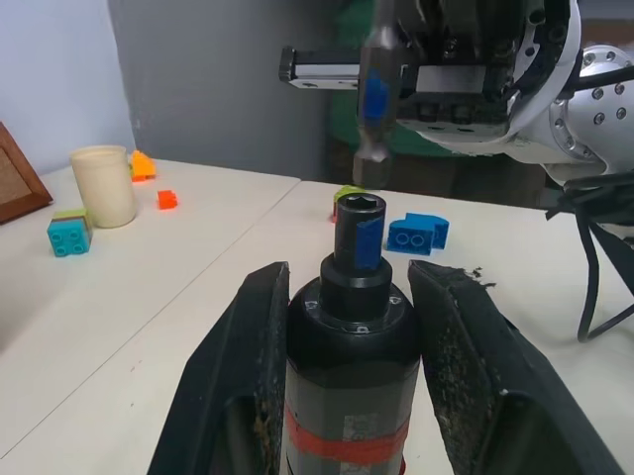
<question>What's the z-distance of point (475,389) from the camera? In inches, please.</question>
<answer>2.4</answer>
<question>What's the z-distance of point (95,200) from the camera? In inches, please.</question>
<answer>17.9</answer>
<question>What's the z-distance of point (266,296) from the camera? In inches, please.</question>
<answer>2.9</answer>
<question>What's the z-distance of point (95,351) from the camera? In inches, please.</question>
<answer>11.6</answer>
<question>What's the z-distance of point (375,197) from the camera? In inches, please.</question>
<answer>3.2</answer>
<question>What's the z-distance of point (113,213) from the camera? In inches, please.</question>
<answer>18.5</answer>
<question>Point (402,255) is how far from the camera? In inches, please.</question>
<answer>16.4</answer>
